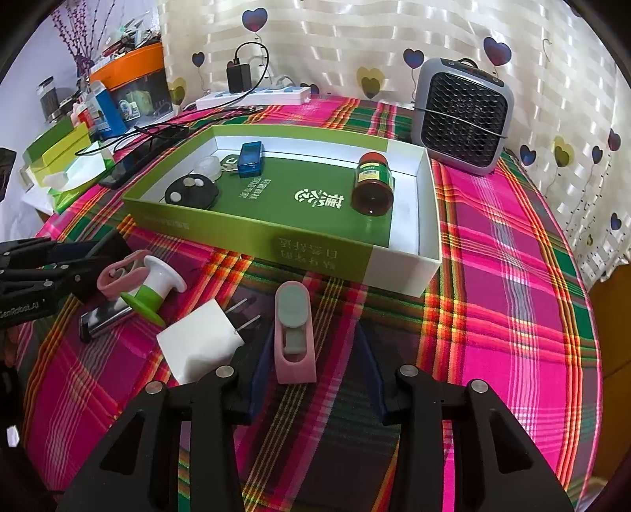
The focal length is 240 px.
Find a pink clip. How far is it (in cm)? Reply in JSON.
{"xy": [295, 334], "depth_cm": 10.7}
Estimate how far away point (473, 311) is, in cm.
13.0
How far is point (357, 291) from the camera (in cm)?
14.1
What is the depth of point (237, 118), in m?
0.34
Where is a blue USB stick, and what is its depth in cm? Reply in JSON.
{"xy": [251, 157], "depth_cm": 21.2}
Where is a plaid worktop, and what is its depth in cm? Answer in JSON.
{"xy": [513, 275], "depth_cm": 14.5}
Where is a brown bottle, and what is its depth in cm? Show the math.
Location: (373, 185)
Edge pixels: (354, 180), (393, 187)
Apparent size = sqrt((393 - 354)**2 + (187 - 180)**2) = 40 px
True size ~ 2.8 cm
Depth = focal length * true size / apparent size = 240 * 2.8 / 40 = 16.8 cm
